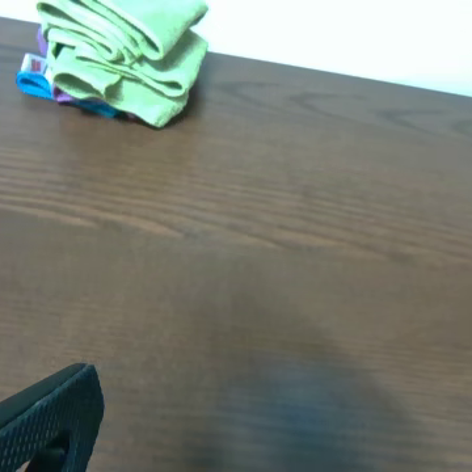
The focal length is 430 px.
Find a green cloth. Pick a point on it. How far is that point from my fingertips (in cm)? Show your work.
Where the fingertips would meet: at (288, 387), depth ~ 9.5 cm
Green cloth: at (127, 50), depth ~ 36.3 cm
Ahead = object depth - fingertip depth = 36.3 - 9.5 = 26.8 cm
Right of the fingertips ~ -14.1 cm
Down from the fingertips ~ -19.3 cm
Distance = sqrt(ahead**2 + right**2 + down**2) = sqrt(26.8**2 + (-14.1)**2 + (-19.3)**2) = 35.9 cm
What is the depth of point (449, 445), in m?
0.238
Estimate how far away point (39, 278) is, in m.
0.268
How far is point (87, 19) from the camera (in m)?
0.349
